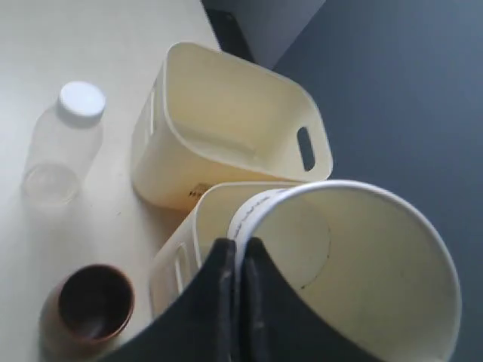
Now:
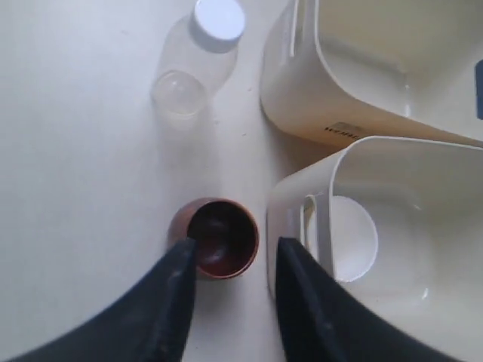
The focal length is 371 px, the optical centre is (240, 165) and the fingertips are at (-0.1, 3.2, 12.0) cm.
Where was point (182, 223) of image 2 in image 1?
[53, 303]
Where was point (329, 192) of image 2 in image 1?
[193, 233]
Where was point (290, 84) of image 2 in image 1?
[153, 158]
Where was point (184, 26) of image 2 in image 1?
[52, 112]
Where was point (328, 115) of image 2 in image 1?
[188, 177]
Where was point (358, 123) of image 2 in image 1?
[213, 181]
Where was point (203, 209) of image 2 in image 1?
[73, 280]
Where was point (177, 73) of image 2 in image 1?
[48, 161]
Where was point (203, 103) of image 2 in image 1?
[75, 187]
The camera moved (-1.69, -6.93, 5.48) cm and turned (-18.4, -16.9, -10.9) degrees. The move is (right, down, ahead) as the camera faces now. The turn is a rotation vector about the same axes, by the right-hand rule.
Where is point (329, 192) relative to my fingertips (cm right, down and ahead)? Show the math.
In image 1: (193, 233)
Lens distortion: small
With the camera's turn undone = (193, 233) rotated by (18.4, 16.9, 10.9) degrees = (303, 113)
Shift in y = 113 - 192 = -79 px
Pixels from centre = 113 - 165 = -52 px
Depth = (focal length × move down - pixels from centre × move ahead) / shift = (371 × (-6.93) - (-52) × 5.48) / (-79) = (-2571.03 - (-284.96)) / (-79) = -2286.07 / (-79) = 28.9 cm
Right of the camera = (x - centre x) × depth / focal length = (329 - 240) × 28.9 / 371 = 6.9 cm
Down from the camera = (y - centre y) × depth / focal length = (192 - 165) × 28.9 / 371 = 2.1 cm
Offset = (right, down, depth) - fingertips = (6.9, 2.1, 28.9) - (-0.1, 3.2, 12.0) = (7.0, -1.1, 16.9) cm
Between the fingers? no
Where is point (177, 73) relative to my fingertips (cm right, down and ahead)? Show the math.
In image 1: (48, 161)
Lens distortion: small
With the camera's turn undone = (48, 161) rotated by (18.4, 16.9, 10.9) degrees = (179, 18)
Shift in y = 18 - 73 = -55 px
Pixels from centre = 18 - 165 = -147 px
Depth = (focal length × move down - pixels from centre × move ahead) / shift = (371 × (-6.93) - (-147) × 5.48) / (-55) = (-2571.03 - (-805.56)) / (-55) = -1765.47 / (-55) = 32.1 cm
Right of the camera = (x - centre x) × depth / focal length = (177 - 240) × 32.1 / 371 = -5.5 cm
Down from the camera = (y - centre y) × depth / focal length = (73 - 165) × 32.1 / 371 = -8.0 cm
Offset = (right, down, depth) - fingertips = (-5.5, -8.0, 32.1) - (-0.1, 3.2, 12.0) = (-5.4, -11.2, 20.1) cm
Between the fingers? no
